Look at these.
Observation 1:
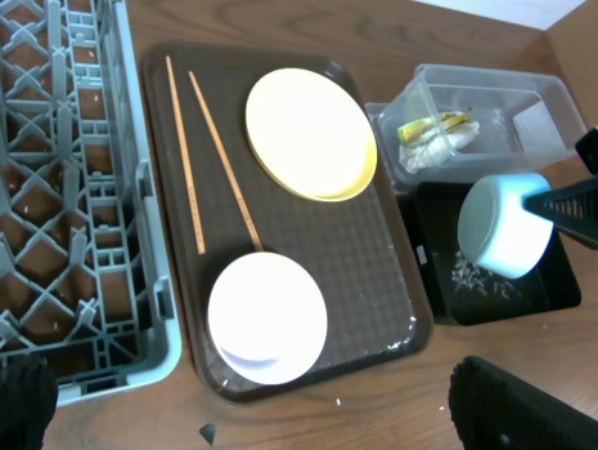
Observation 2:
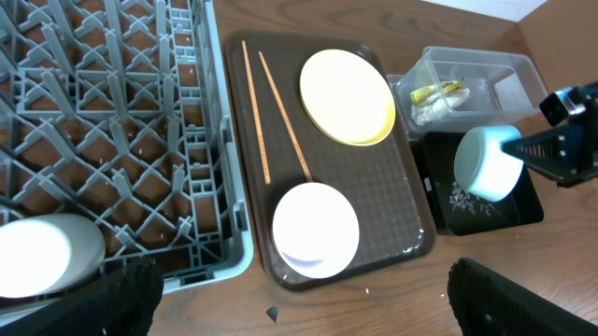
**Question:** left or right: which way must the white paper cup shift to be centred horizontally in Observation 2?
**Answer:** Left

